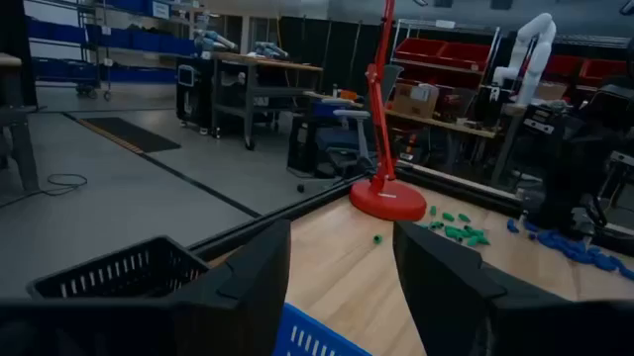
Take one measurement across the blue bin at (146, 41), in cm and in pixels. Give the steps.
Physical size ≈ 35.1 cm
Edge pixels: (132, 39), (159, 43)
Apparent size = √((159 − 132)² + (43 − 39)²) = 27 px
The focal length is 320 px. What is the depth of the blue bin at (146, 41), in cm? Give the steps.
Depth = focal length × physical size / apparent size = 320 × 35.1 / 27 = 416.0 cm
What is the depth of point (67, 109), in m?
4.15
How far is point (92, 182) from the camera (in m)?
2.35
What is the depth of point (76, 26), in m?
4.11
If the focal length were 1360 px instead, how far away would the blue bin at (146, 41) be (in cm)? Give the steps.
Depth = focal length × physical size / apparent size = 1360 × 35.1 / 27 = 1768.0 cm
